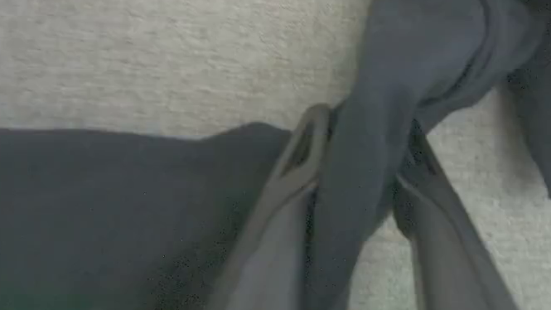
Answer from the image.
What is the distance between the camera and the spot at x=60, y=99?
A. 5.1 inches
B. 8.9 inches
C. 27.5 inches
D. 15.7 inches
A

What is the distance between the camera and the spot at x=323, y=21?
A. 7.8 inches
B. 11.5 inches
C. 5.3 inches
C

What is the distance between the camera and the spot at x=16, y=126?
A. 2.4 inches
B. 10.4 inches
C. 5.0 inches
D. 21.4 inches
C

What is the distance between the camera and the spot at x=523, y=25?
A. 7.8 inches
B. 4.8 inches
B

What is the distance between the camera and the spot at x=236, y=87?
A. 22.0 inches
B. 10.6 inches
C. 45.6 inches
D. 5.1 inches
D

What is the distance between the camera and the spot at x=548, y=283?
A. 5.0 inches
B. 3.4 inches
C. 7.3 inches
A

